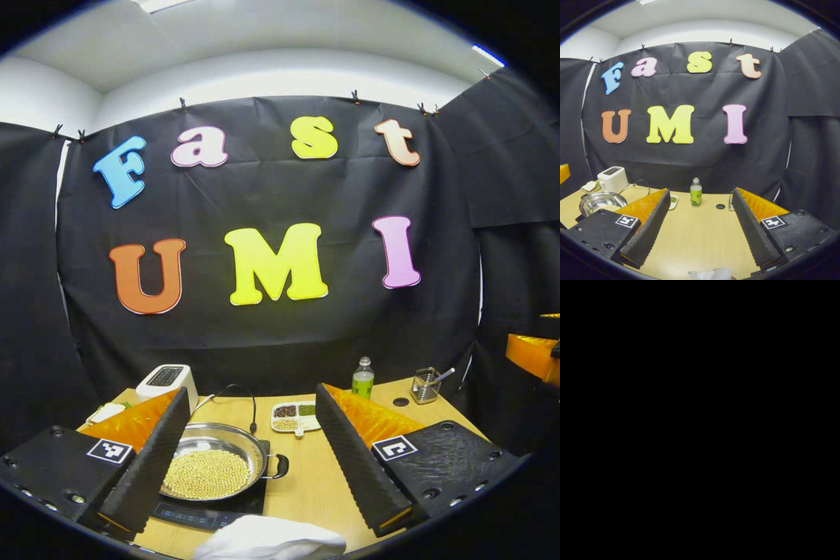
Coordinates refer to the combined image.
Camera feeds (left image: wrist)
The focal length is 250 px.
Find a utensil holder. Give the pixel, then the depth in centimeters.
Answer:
(426, 385), 55.4 centimeters

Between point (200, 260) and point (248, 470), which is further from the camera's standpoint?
point (200, 260)

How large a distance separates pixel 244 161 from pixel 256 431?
965 millimetres

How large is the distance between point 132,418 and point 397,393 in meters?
0.790

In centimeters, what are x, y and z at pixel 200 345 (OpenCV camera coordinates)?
(-26.9, 25.8, 79.8)

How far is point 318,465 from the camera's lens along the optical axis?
0.395 meters

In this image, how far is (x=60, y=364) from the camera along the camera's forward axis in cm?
59.8

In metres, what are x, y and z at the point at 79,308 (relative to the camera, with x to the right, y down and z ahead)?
(-0.768, 0.122, 0.721)

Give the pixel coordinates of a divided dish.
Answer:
[294,416]

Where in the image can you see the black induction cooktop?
(196,515)

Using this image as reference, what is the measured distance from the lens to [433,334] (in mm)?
806

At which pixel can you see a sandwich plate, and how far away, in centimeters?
(103,412), 48.9 centimeters

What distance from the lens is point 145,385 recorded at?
53.8 centimetres

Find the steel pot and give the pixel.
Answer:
(210,471)

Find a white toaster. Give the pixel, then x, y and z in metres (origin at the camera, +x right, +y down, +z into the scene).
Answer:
(165, 379), at (-0.309, 0.312, 0.578)

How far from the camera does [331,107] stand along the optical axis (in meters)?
0.790

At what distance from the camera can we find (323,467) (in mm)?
389

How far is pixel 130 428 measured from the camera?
0.077 metres

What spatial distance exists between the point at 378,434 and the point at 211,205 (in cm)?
83.8

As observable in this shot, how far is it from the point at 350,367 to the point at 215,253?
2.175 feet

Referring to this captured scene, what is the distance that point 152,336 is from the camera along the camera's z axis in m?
0.780

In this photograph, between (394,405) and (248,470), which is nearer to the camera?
(248,470)

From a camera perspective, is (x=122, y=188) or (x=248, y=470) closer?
(x=248, y=470)
